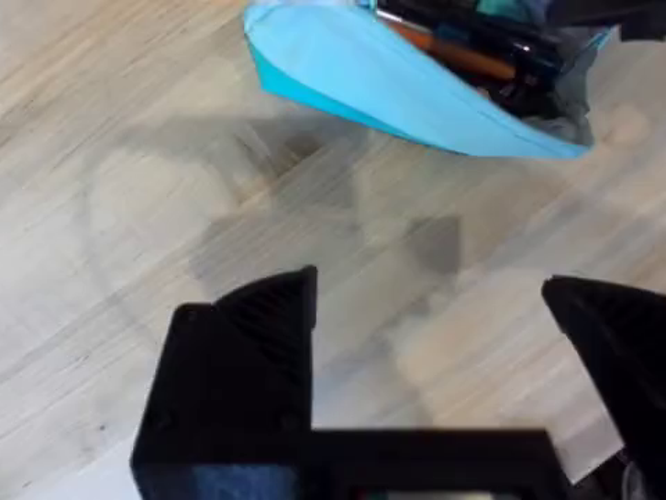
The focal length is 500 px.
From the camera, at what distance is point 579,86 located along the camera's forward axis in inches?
14.44

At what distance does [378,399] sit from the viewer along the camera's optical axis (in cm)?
39.9

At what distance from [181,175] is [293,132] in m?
0.086

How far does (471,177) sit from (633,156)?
137 millimetres

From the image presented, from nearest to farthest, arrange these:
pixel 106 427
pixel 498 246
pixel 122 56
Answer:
1. pixel 122 56
2. pixel 106 427
3. pixel 498 246

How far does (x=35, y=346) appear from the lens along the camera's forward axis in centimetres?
35.1

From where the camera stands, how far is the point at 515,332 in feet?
1.355

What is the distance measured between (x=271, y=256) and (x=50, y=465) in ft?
0.726

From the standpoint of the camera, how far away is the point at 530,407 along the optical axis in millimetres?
423

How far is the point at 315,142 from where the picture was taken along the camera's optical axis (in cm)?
36.9

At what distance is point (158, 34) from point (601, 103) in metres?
0.336

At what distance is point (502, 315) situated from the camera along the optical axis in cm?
41.0

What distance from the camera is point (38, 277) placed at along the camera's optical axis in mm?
347

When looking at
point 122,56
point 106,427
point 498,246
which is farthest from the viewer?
point 498,246

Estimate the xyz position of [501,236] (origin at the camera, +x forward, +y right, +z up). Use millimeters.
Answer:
(402, 132, 10)

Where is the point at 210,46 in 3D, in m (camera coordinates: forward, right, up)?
(0.349, -0.085, 0.141)

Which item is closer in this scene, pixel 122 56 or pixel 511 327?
pixel 122 56

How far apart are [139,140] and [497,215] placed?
10.70 inches

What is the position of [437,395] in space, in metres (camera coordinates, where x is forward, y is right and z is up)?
(0.408, 0.084, -0.116)

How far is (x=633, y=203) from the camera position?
1.371ft

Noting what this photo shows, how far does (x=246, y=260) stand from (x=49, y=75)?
7.09 inches

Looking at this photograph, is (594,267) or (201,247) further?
(594,267)

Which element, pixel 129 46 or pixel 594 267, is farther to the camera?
pixel 594 267
